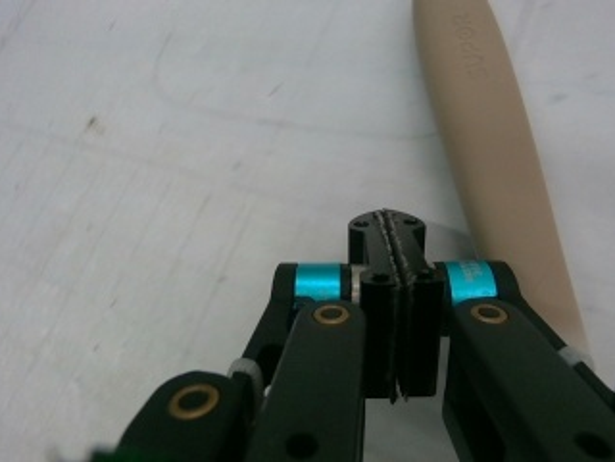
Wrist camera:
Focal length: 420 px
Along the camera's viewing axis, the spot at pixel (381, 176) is 12.1 centimeters out.
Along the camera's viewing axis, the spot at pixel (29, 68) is 22.6 centimeters out.
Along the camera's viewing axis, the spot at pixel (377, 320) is 7.7 centimeters out.
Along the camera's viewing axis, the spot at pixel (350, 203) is 12.2 centimeters out.
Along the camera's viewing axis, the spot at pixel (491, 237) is 8.3 centimeters out.
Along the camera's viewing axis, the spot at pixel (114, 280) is 15.0 centimeters out.
